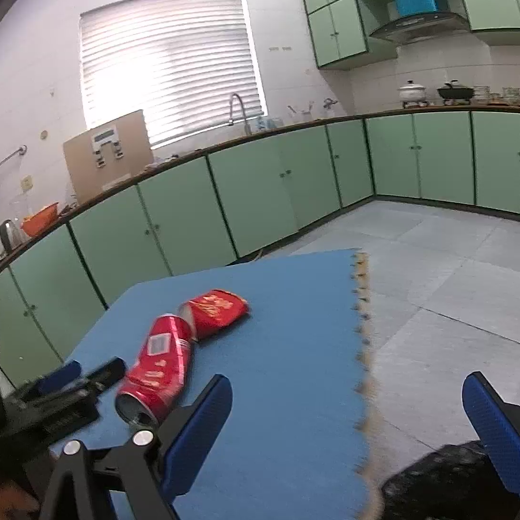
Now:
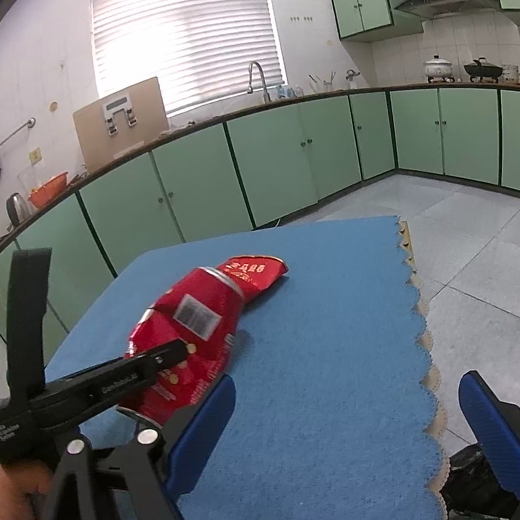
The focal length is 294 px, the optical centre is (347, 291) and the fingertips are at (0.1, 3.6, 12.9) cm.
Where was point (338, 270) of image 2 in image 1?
[297, 301]
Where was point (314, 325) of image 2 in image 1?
[272, 349]
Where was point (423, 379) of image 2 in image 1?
[360, 389]
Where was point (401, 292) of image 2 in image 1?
[348, 318]
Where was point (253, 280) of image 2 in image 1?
[219, 316]
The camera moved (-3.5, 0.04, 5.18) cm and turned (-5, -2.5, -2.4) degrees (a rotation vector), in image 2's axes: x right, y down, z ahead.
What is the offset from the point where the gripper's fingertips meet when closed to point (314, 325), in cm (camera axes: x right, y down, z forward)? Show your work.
In image 1: (272, 349)
Lens distortion: too large to triangulate
Depth by eye ~ 26.4 cm
Right of the camera = (x - centre x) * depth / focal length = (314 - 347) * 26.4 / 294 = -3.0 cm
Down from the camera = (y - centre y) * depth / focal length = (325 - 291) * 26.4 / 294 = 3.1 cm
Offset = (right, down, depth) - fingertips = (-3.0, 3.1, 26.4) - (0.1, 3.6, 12.9) = (-3.1, -0.5, 13.5) cm
Would the fingertips close on that exact spot? no
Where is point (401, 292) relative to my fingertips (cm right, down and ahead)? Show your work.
In image 1: (348, 318)
Lens distortion: small
Without the rotation = (348, 318) rotated by (5, 2.5, 2.4) degrees = (360, 293)
Shift in x = 360 - 401 = -41 px
Pixels from centre = 360 - 347 = 13 px
Depth = (focal length * move right - pixels from centre * move ahead) / shift = (294 * (-3.5) - 13 * 5.18) / (-41) = (-1029 - 67.34) / (-41) = -1096.34 / (-41) = 26.7 cm
Right of the camera = (x - centre x) * depth / focal length = (401 - 347) * 26.7 / 294 = 4.9 cm
Down from the camera = (y - centre y) * depth / focal length = (292 - 291) * 26.7 / 294 = 0.1 cm
Offset = (right, down, depth) - fingertips = (4.9, 0.1, 26.7) - (0.1, 3.6, 12.9) = (4.8, -3.5, 13.8) cm
Would the fingertips close on that exact spot? no
